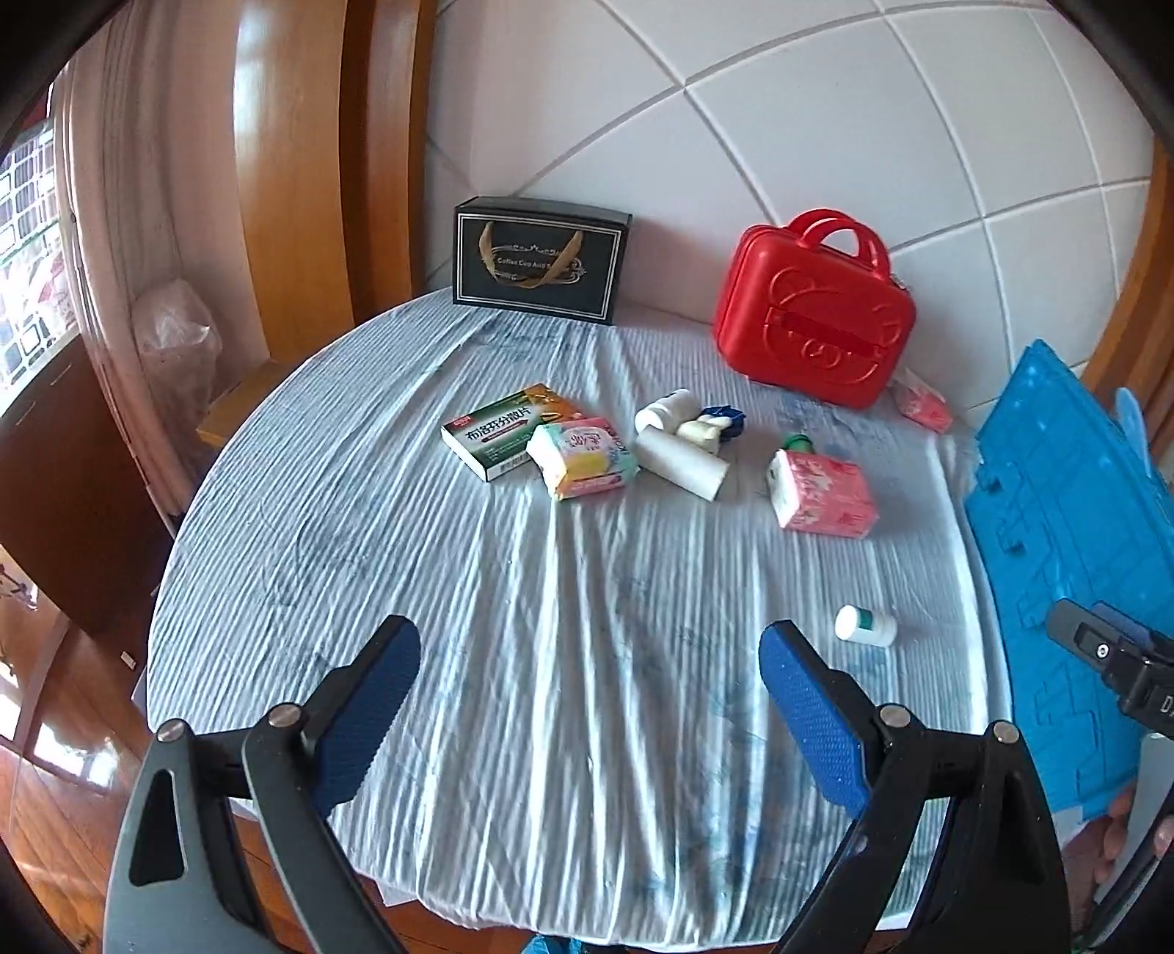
Prompt: From the camera's view, to reach the pastel tissue pack at x=588, y=455, which way must the small white-green bottle travel horizontally?
[A] left [B] right
Response: A

Prompt: right or left: where does the striped blue cloth at x=574, y=624 have to go to get to the small white-green bottle?
[A] left [B] right
Response: B

Prompt: From the camera's view, to reach the small white-green bottle, which way must the green-white medicine box at x=489, y=440 travel horizontally?
[A] left [B] right
Response: B

Prompt: In this photo, with respect to the small white-green bottle, does the white roll appear left or right?
[A] left [B] right
Response: A

